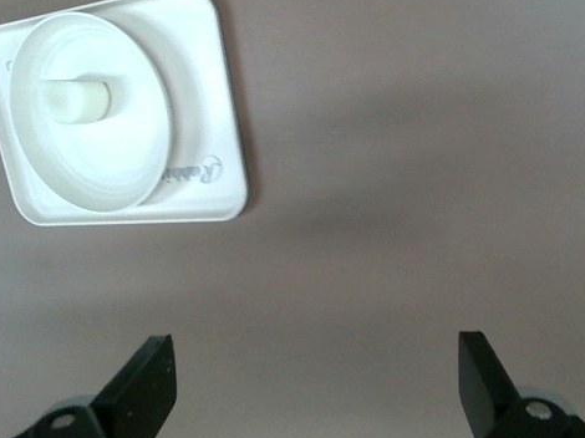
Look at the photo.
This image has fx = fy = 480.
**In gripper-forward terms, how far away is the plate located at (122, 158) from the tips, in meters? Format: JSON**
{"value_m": 0.333}

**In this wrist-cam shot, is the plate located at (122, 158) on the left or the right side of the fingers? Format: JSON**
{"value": "left"}

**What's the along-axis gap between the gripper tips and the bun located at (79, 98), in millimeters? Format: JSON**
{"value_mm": 298}

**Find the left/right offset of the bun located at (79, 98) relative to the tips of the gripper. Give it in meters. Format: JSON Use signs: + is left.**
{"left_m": 0.239}

